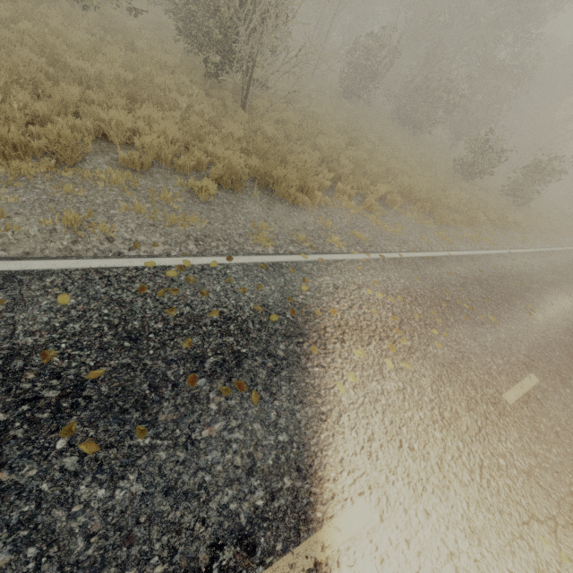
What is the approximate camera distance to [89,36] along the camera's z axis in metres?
8.98

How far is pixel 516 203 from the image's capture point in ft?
62.2

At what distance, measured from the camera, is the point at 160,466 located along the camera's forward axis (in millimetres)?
2410

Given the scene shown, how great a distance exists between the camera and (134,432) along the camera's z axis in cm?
250

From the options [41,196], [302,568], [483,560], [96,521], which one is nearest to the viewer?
[96,521]

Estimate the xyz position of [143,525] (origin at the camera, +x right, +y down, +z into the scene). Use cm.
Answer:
(-106, 178, 213)

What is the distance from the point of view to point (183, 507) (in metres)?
2.29

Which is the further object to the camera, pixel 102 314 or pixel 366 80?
pixel 366 80

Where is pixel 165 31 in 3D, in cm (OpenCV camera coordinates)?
(-543, -1139, 1281)

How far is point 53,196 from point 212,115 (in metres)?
5.80

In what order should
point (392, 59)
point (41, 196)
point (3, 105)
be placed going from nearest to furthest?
point (41, 196)
point (3, 105)
point (392, 59)

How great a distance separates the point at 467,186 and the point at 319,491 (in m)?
18.0

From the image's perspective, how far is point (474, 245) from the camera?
10.6 meters

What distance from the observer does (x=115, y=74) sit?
7719 mm

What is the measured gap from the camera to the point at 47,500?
2031 mm

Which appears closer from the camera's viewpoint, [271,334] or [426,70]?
[271,334]

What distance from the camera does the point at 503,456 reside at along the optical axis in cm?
395

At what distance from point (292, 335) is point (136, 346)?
1920 millimetres

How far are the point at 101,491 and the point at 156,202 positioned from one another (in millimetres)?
4387

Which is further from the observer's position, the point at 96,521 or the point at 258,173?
the point at 258,173

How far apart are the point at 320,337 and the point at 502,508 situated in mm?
2908

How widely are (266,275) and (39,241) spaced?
3.06 metres

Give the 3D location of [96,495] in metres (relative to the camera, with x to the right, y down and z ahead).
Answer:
(-1.42, 1.56, 2.14)
